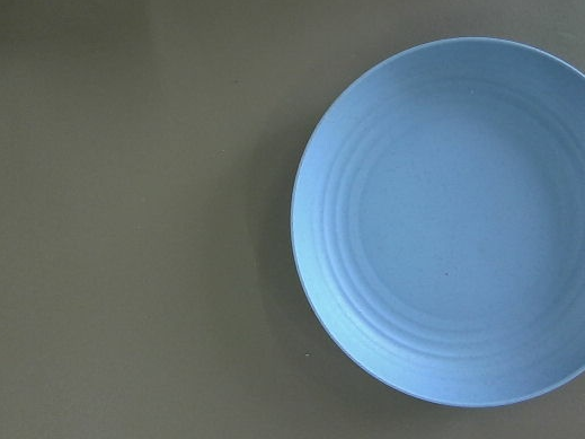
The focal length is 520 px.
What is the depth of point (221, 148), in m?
0.346
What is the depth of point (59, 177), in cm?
34.3
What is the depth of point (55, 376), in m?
0.339
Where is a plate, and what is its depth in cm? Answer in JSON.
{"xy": [473, 219], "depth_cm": 34.5}
